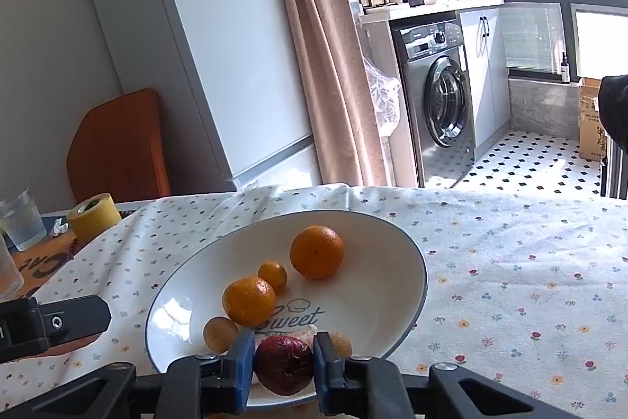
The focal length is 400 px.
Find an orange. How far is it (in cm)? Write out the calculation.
Position in the image: (316, 251)
Edges: (316, 225), (316, 281)
Span in pixels = 281 - 225 = 56 px
Physical span ≈ 4.5 cm
Depth = focal length · physical span / span in pixels = 400 · 4.5 / 56 = 32.1 cm
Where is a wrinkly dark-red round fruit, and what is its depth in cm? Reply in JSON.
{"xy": [284, 362], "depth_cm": 11.8}
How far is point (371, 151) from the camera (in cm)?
130.3
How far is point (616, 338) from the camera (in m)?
0.188
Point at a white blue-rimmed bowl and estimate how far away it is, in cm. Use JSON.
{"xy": [180, 297], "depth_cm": 31.7}
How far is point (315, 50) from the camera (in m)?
1.090
